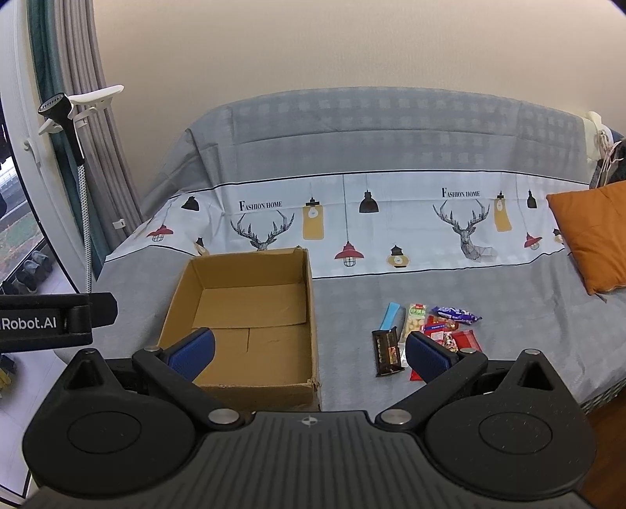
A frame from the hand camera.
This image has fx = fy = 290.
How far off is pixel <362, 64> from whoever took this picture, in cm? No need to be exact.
75 centimetres
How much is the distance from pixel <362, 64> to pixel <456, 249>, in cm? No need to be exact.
64 centimetres
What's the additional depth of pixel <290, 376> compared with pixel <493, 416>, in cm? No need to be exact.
47 centimetres
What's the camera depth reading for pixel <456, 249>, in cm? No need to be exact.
78 centimetres
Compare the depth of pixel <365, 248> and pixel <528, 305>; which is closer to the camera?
pixel <528, 305>
